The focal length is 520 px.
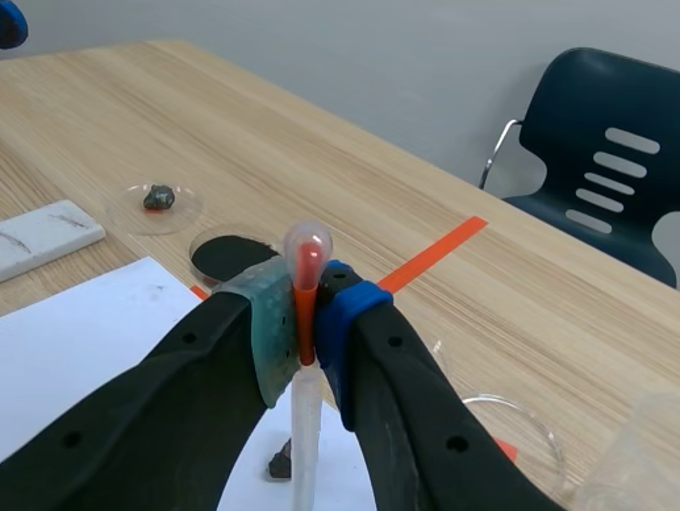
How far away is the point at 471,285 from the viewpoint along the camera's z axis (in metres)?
0.51

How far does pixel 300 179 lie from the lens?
2.016 feet

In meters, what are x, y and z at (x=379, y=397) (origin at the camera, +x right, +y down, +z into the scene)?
(0.006, 0.023, 0.082)

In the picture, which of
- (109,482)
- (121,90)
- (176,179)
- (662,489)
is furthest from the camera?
(121,90)

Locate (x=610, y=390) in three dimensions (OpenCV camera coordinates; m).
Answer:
(0.229, 0.114, 0.421)

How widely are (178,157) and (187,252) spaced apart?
0.18 metres

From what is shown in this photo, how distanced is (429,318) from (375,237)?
0.12 m

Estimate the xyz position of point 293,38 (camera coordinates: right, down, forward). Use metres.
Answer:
(-0.105, -0.496, 1.192)

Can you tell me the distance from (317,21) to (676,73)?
29.54 inches

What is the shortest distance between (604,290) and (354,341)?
511 millimetres

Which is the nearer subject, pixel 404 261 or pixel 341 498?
pixel 341 498

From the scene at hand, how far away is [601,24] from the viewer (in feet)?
3.53

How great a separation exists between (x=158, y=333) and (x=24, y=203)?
228 millimetres

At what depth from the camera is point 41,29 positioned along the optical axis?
1.27 m

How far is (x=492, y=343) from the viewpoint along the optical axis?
0.45 metres

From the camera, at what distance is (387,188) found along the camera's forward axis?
2.051 feet

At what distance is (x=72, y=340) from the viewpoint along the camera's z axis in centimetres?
39.0

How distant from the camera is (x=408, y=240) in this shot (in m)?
0.55

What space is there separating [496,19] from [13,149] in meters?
0.95

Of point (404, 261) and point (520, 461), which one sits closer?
point (520, 461)

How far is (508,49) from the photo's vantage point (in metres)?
1.13

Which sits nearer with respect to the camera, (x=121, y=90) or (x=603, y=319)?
(x=603, y=319)

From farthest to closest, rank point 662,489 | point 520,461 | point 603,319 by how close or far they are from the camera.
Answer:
1. point 603,319
2. point 520,461
3. point 662,489
